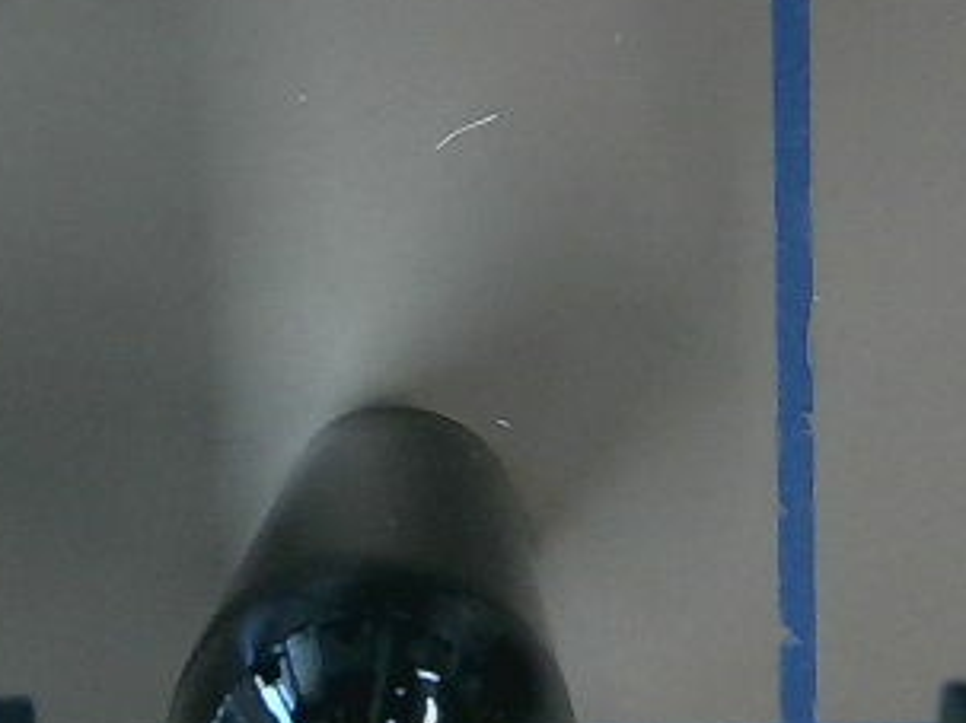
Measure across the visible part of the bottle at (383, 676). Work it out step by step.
Physical size ≈ 6.4 cm
Endpoints: (183, 676), (559, 676)
Apparent size = 559 - 183 = 376 px
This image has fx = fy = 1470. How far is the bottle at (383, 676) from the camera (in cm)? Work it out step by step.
Depth = focal length · physical size / apparent size = 1470 · 6.4 / 376 = 25.0 cm
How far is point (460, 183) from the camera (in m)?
0.398
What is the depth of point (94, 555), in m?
0.408
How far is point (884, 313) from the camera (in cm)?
39.4
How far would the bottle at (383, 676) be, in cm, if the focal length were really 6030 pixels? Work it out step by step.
Depth = focal length · physical size / apparent size = 6030 · 6.4 / 376 = 102.6 cm
